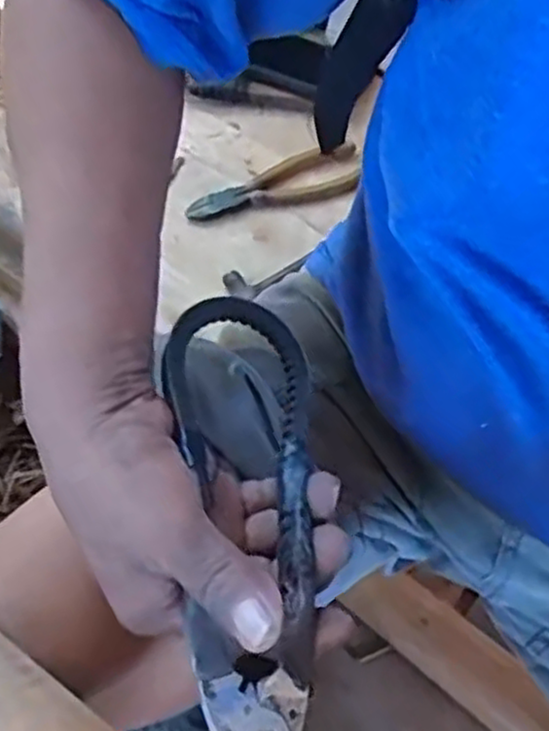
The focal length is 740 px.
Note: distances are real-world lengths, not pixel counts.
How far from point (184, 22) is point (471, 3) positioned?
0.471 feet

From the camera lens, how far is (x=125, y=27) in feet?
1.044

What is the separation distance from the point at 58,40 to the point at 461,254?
0.189 meters

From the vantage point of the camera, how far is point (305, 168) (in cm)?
70.3

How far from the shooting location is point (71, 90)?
0.317 meters

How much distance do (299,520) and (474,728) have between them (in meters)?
0.614

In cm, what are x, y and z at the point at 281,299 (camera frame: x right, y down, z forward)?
(0.5, -4.0, 44.7)

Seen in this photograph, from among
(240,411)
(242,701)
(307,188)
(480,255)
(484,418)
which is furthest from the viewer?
(307,188)

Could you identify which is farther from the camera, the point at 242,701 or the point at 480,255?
the point at 480,255

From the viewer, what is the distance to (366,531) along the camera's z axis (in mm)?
412

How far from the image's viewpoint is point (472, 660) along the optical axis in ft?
2.011

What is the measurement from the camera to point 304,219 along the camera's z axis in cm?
68.5

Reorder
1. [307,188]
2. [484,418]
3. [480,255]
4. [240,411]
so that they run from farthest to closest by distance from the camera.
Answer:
1. [307,188]
2. [240,411]
3. [484,418]
4. [480,255]

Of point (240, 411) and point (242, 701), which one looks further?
point (240, 411)

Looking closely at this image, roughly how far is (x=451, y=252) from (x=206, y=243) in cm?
39.5

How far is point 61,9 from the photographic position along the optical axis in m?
0.310

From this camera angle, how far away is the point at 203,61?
1.133ft

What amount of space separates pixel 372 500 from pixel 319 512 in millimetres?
118

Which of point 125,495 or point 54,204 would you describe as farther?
point 54,204

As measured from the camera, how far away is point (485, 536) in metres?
0.404

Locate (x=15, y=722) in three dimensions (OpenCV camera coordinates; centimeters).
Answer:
(-8.9, 12.3, 26.6)

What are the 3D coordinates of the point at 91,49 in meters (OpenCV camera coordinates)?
(-0.076, -0.133, 0.315)

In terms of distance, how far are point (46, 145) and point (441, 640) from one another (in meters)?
0.512
